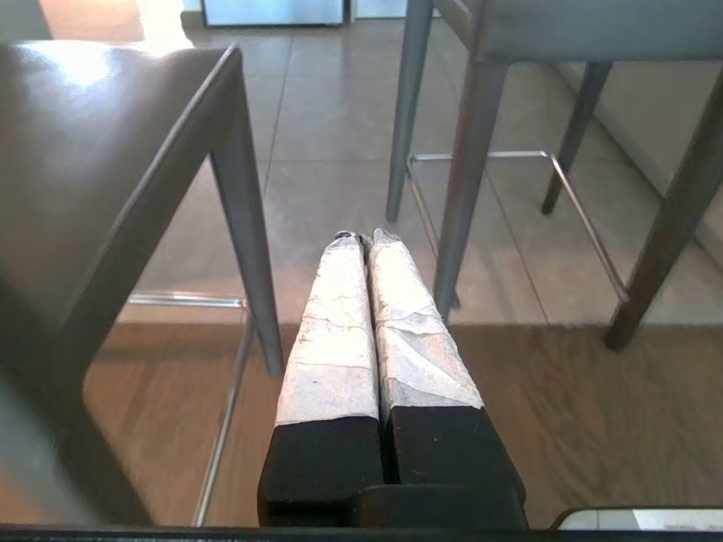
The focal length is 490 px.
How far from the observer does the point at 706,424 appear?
0.837 m

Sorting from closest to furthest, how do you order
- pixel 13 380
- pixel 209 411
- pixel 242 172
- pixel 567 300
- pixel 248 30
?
pixel 13 380 < pixel 242 172 < pixel 209 411 < pixel 567 300 < pixel 248 30

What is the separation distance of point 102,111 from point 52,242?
0.499 feet

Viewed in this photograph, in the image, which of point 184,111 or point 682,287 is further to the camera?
point 682,287

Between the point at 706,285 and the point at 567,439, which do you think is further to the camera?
the point at 706,285

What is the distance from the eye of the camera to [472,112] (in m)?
0.608

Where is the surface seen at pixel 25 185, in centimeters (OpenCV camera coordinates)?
(-20.8, -5.3, 28.5)

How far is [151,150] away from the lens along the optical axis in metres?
0.324

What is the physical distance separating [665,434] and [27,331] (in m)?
0.918

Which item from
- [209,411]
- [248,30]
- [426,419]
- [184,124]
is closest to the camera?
[426,419]

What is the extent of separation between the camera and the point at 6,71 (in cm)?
40.2

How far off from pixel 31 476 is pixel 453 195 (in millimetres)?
584

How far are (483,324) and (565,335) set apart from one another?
153 mm

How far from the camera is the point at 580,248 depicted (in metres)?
1.142

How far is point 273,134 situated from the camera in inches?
58.49

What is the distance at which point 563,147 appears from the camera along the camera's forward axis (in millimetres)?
1117

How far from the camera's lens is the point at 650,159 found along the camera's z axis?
1257 millimetres

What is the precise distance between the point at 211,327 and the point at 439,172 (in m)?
0.762

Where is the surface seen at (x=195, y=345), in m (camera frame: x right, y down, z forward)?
(-0.313, 0.141, 0.897)

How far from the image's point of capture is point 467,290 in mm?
1039

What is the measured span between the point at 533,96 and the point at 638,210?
644 millimetres

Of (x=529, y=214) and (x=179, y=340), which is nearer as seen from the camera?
(x=179, y=340)

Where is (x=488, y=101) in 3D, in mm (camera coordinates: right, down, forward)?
(149, -201, 596)
